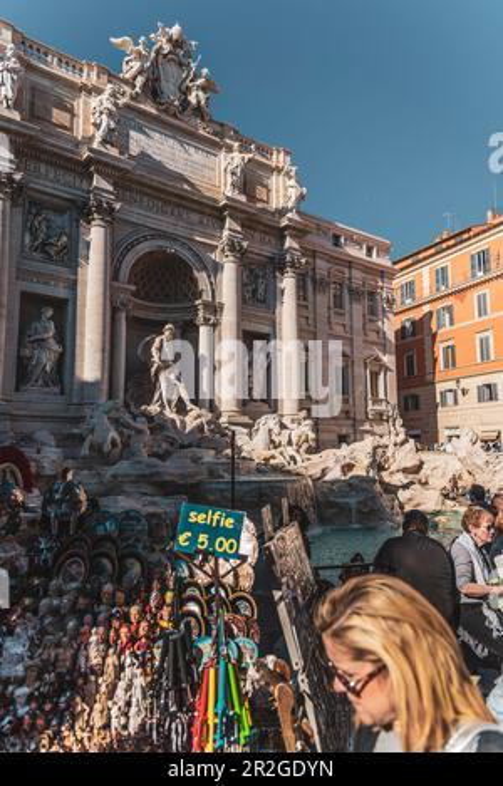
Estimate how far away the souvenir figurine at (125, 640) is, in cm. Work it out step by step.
Edges: (122, 624), (124, 656)
Real span ≈ 23.2 cm
Span in pixels = √((124 − 122)² + (656 − 624)²) = 32 px
Focal length ≈ 510 px
Distance = focal length × real span / span in pixels = 510 × 23.2 / 32 = 369.8 cm
